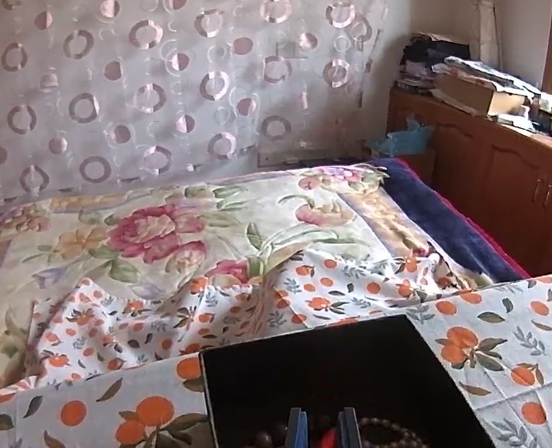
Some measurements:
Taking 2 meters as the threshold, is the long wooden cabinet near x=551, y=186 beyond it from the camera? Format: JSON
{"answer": false}

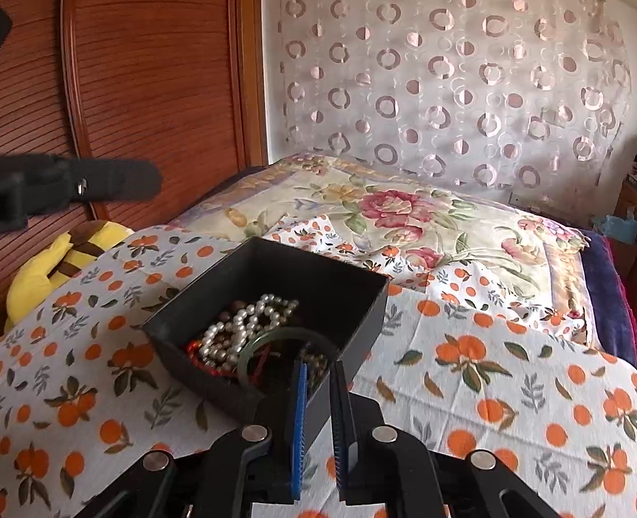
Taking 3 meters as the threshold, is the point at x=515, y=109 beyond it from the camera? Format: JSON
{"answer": false}

